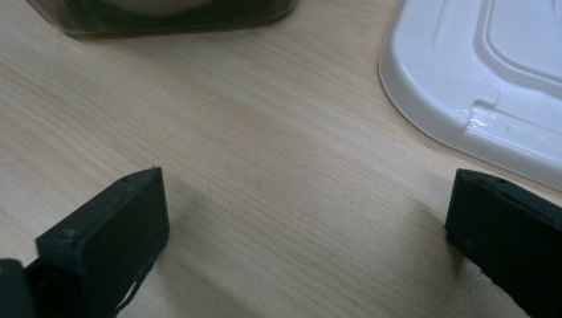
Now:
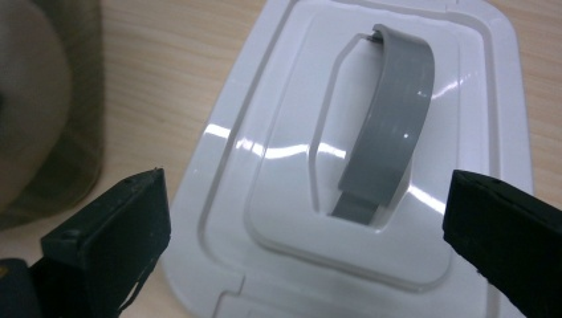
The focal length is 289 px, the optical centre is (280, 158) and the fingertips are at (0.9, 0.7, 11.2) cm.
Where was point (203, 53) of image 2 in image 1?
out of view
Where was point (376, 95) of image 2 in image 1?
out of view
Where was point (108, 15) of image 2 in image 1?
out of view
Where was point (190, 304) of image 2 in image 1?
[440, 105]
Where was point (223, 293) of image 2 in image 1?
[477, 102]
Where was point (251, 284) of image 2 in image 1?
[507, 100]
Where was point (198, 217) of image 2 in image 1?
[431, 31]
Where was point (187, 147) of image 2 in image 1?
out of view
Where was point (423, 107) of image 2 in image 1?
out of view
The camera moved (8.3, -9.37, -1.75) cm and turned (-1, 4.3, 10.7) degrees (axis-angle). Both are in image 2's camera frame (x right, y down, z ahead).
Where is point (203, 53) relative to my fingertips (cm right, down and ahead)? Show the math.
Same point in image 1: out of view, so can't triangulate
Estimated depth ≈ 20.2 cm
Right of the camera = (x − centre x) × depth ÷ focal length = (203 − 280) × 20.2 ÷ 289 = -5.4 cm
Down from the camera = (y − centre y) × depth ÷ focal length = (53 − 158) × 20.2 ÷ 289 = -7.3 cm
From the fingertips = (right, down, depth) − fingertips = (-5.4, -7.3, 20.2) − (0.9, 0.7, 11.2) = (-6.3, -8.0, 9.0) cm
If I closed now, would that point be between the fingertips? no
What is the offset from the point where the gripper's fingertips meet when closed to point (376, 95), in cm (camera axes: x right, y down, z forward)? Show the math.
Same point in image 1: out of view, so can't triangulate
Estimated depth ≈ 12.7 cm
Right of the camera = (x − centre x) × depth ÷ focal length = (376 − 280) × 12.7 ÷ 289 = 4.2 cm
Down from the camera = (y − centre y) × depth ÷ focal length = (95 − 158) × 12.7 ÷ 289 = -2.8 cm
From the fingertips = (right, down, depth) − fingertips = (4.2, -2.8, 12.7) − (0.9, 0.7, 11.2) = (3.3, -3.5, 1.5) cm
If I closed now, would that point be between the fingertips? no
